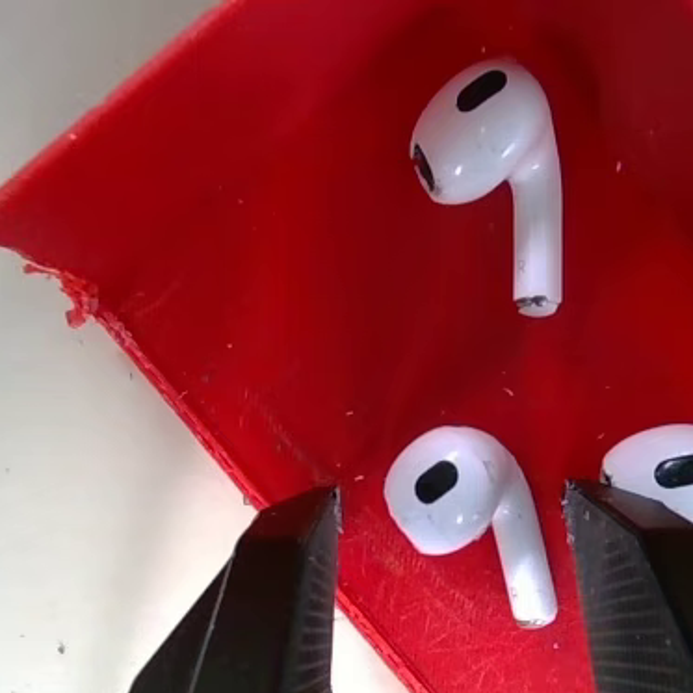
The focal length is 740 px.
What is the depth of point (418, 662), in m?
0.116
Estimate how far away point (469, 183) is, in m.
0.100
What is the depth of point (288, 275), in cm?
11.0
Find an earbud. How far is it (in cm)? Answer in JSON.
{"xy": [454, 483], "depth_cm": 10.7}
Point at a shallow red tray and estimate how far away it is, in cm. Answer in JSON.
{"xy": [235, 214], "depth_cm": 10.8}
